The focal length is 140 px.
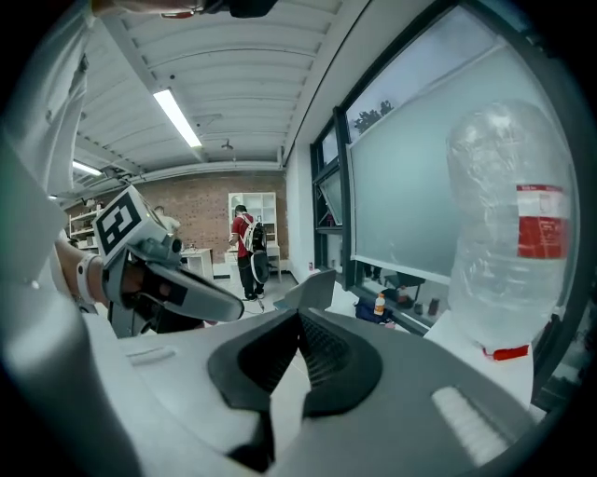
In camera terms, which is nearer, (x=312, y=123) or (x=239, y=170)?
(x=312, y=123)

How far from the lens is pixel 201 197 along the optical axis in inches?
108.30

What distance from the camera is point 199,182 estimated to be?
8.921 feet

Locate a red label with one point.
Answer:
(538, 232)

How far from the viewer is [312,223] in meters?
2.38

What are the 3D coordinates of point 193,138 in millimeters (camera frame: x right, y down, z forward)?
(-1464, -1412, 1470)

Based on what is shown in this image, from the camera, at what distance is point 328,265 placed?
7.804 feet

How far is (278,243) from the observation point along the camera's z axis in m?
3.23

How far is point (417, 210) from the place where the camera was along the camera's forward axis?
0.75m

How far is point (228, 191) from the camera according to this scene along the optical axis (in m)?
2.90

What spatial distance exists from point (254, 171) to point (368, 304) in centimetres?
330.4

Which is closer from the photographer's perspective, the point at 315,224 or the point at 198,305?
the point at 198,305

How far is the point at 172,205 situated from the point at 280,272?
296.6 cm

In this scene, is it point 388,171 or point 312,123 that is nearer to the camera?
point 388,171

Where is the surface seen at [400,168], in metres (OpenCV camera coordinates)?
(0.752, -0.509, 0.825)

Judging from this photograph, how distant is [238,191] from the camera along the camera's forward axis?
2.96 m

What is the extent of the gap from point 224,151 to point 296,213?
81.56 inches

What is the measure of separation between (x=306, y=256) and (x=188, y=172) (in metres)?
3.09
